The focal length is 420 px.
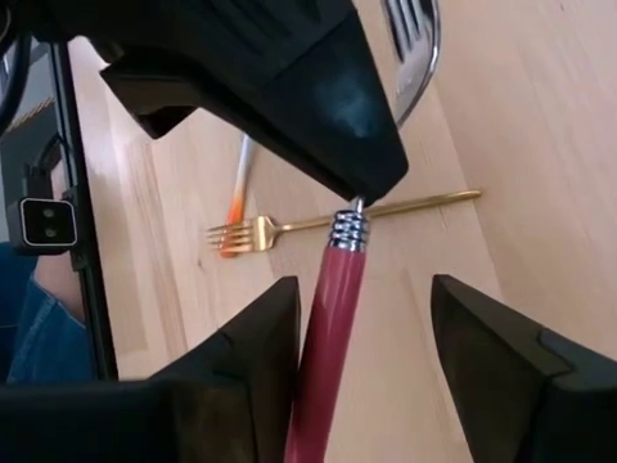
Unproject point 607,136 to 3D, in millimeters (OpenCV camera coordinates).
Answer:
(146, -46, 198)

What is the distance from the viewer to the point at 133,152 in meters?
0.38

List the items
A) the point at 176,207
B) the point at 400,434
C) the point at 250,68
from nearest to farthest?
the point at 250,68
the point at 400,434
the point at 176,207

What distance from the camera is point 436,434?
232mm

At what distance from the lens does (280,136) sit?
10.2 centimetres

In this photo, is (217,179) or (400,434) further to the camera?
(217,179)

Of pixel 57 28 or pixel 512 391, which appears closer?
pixel 512 391

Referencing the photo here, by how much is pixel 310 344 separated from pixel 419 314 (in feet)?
0.53

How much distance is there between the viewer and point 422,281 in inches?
9.47

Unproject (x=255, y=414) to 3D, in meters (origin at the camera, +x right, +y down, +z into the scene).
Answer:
(-0.008, 0.029, 0.067)

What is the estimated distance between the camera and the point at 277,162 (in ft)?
0.97

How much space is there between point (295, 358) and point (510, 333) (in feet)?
0.16

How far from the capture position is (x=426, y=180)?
242 mm

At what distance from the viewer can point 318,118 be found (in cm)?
8.9

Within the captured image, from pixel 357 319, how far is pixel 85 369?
0.996ft

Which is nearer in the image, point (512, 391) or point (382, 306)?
point (512, 391)

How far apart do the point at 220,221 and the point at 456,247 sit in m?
0.17

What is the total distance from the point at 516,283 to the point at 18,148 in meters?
0.53

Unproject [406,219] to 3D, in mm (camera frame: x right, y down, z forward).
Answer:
(59, -7, 247)

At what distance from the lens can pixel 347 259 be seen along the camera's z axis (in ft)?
0.31

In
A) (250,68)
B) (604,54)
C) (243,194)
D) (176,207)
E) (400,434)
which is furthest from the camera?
(176,207)

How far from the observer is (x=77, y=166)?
0.41 m

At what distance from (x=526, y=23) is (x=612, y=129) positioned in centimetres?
7.2
